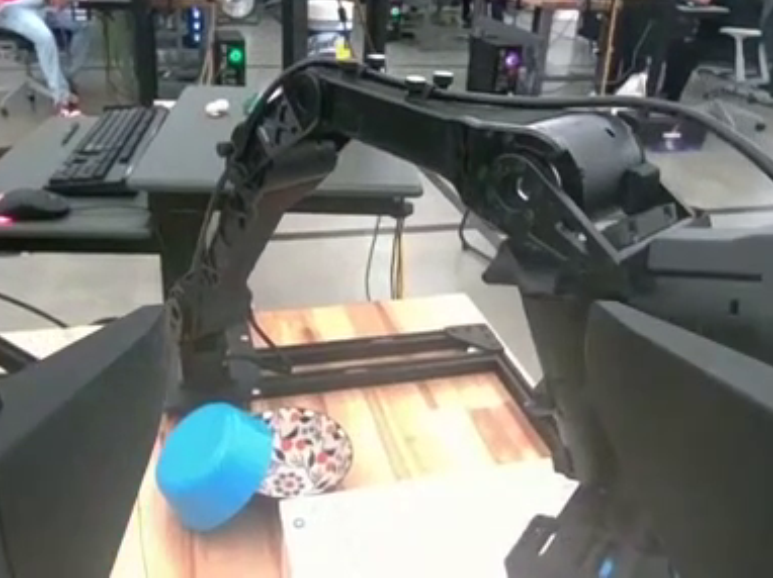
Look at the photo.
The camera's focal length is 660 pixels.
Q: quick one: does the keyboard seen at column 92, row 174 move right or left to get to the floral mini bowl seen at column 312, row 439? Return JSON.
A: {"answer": "right"}
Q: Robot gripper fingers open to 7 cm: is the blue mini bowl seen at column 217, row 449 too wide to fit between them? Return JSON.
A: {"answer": true}
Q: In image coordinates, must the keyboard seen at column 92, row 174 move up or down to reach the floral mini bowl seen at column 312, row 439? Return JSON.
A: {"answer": "down"}
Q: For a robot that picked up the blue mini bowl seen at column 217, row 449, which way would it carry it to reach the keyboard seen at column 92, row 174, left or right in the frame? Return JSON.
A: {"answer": "left"}
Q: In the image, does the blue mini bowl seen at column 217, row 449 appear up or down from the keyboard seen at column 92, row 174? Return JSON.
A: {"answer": "down"}
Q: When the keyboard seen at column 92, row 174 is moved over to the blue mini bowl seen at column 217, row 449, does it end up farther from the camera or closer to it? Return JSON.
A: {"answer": "closer"}
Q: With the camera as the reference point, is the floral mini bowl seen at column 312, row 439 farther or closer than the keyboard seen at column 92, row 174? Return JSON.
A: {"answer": "closer"}
